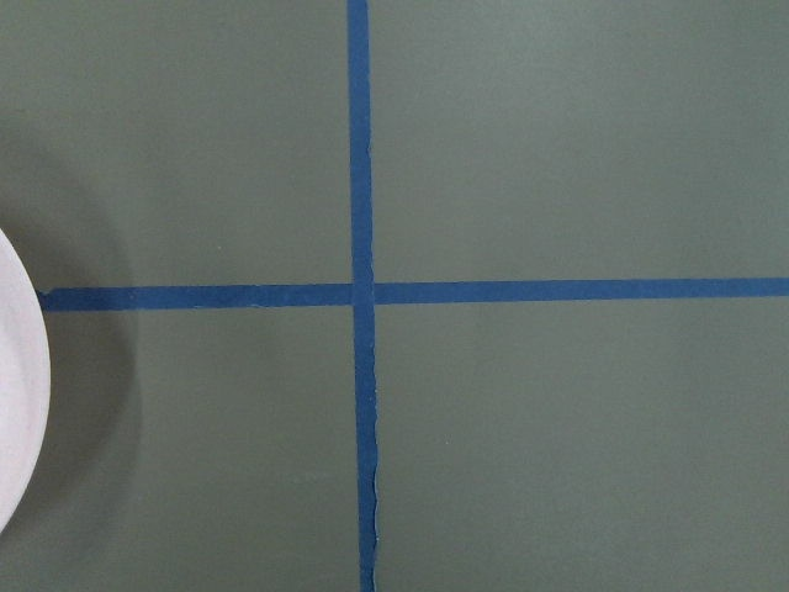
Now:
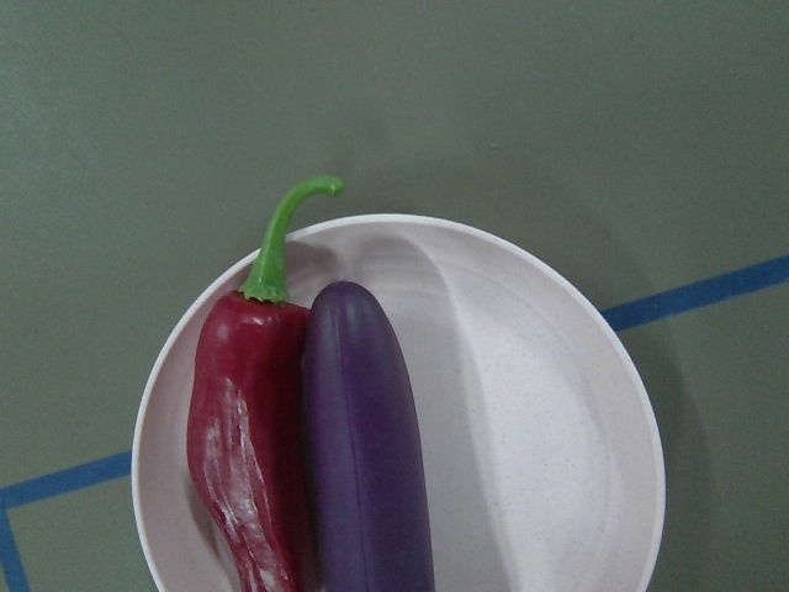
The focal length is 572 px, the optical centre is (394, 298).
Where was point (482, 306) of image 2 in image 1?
out of view
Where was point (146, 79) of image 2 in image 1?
out of view
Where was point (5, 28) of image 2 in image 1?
out of view
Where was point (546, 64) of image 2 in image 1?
[96, 70]
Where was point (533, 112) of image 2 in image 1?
[70, 106]
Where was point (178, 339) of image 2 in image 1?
out of view
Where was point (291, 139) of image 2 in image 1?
out of view
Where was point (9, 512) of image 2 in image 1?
out of view
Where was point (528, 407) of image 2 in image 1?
out of view
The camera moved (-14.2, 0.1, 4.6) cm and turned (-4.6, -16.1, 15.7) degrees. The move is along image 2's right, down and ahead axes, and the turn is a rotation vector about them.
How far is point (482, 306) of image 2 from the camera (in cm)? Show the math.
In image 1: out of view, so can't triangulate
Depth by eye ≈ 22.1 cm
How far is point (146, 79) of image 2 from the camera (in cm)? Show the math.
In image 1: out of view, so can't triangulate
Depth by eye ≈ 24.0 cm
